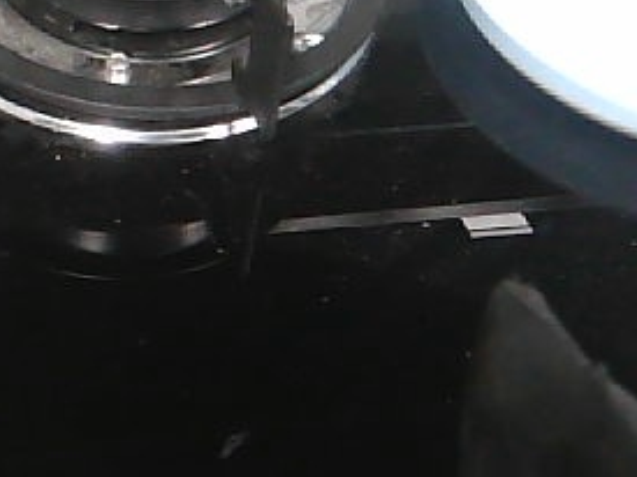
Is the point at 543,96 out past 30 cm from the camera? yes
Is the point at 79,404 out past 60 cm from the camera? no
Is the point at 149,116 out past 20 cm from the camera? yes
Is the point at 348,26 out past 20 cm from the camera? yes
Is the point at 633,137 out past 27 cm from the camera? yes
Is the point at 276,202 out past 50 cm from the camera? no
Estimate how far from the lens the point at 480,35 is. 42 cm
